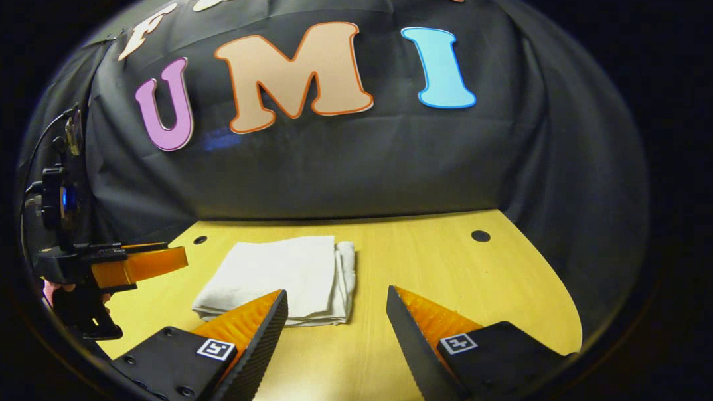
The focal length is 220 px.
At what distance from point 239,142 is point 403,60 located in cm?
47.0

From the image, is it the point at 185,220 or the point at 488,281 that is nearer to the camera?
the point at 488,281

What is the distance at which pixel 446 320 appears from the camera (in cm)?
9.8

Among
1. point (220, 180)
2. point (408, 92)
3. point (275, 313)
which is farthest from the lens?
point (220, 180)

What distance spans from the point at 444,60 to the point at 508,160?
356 millimetres

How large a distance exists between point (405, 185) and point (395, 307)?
426 millimetres

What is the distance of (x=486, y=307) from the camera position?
0.29 meters

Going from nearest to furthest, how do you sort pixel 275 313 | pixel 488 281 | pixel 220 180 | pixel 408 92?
pixel 275 313
pixel 488 281
pixel 408 92
pixel 220 180

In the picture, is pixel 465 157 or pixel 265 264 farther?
pixel 465 157

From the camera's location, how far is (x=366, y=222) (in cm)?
61.7

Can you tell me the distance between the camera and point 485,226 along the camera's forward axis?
1.778 feet

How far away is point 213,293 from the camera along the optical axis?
31.5cm

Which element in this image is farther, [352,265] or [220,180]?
[220,180]

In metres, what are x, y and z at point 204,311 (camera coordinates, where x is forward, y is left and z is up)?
(0.269, 0.276, -0.236)

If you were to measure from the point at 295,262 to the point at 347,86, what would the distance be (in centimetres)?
44.9

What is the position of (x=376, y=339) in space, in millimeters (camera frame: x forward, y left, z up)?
(272, -39, -250)

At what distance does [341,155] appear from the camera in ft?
1.62

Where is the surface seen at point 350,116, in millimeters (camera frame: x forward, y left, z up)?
(451, 9, 216)

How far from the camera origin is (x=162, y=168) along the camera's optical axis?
1.547 feet

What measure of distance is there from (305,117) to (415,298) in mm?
460

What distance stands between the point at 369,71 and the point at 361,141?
0.20 m

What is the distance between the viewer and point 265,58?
0.36 m

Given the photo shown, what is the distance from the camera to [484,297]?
319mm
